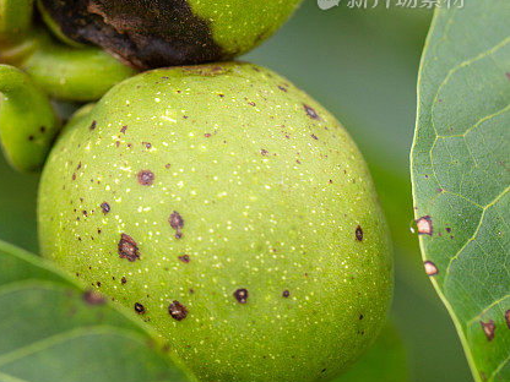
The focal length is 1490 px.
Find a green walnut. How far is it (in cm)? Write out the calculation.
Location: (224, 227)
Edges: (87, 109), (364, 349)
Span in pixels = √((364 - 87)² + (349 - 109)²) = 367 px
Physical span ≈ 4.6 cm
Depth = focal length · physical span / span in pixels = 1490 · 4.6 / 367 = 18.7 cm
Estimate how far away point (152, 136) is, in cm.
18.9
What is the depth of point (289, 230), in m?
0.185
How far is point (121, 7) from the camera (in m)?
0.201
